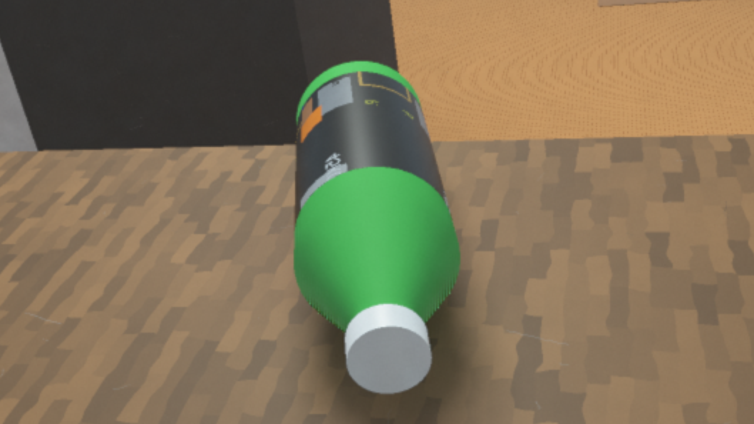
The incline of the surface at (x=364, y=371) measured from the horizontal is 90 degrees.
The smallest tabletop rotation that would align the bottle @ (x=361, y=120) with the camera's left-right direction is 86 degrees.
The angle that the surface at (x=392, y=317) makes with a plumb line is 76 degrees.
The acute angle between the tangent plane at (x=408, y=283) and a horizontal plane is 49 degrees.
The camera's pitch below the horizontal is 30 degrees.
